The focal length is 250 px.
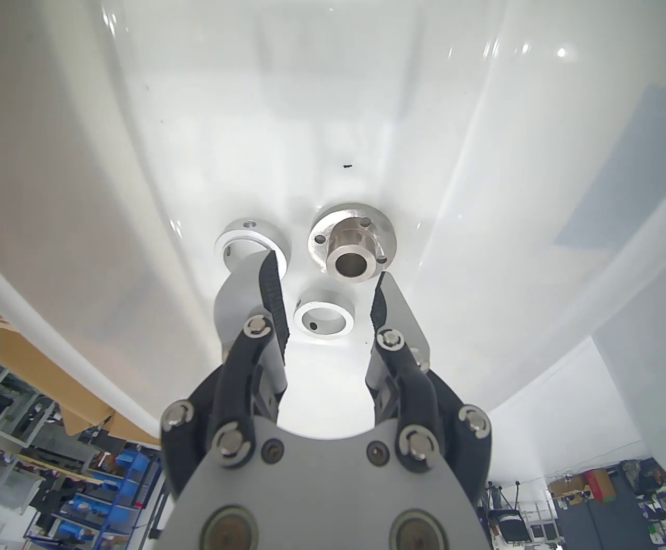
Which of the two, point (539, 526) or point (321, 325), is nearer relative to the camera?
point (321, 325)

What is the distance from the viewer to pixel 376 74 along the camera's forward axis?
10.5 centimetres

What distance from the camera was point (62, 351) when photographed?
10.8 cm

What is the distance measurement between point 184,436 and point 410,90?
155 mm

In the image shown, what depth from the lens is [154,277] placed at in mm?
198

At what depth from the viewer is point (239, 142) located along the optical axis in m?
0.13

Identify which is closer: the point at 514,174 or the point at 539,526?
the point at 514,174

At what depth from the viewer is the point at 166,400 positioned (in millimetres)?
190

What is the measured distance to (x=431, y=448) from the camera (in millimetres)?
59

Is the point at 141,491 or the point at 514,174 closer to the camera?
the point at 514,174

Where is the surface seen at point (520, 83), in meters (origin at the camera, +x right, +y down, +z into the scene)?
(0.086, -0.086, 0.101)

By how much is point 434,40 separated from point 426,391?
134 millimetres

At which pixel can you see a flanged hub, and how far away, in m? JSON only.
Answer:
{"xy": [351, 245], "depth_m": 0.138}

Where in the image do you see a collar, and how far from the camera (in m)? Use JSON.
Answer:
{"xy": [251, 245], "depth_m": 0.170}

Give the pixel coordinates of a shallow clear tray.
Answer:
[155,155]

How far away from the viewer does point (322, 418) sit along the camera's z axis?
0.39m

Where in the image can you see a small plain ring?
(324, 319)

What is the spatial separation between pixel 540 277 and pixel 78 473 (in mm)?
4564

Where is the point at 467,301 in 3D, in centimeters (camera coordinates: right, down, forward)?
(11.1, 1.8, 19.1)

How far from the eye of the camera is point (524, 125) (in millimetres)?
111

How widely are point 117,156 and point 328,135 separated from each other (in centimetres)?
12.4
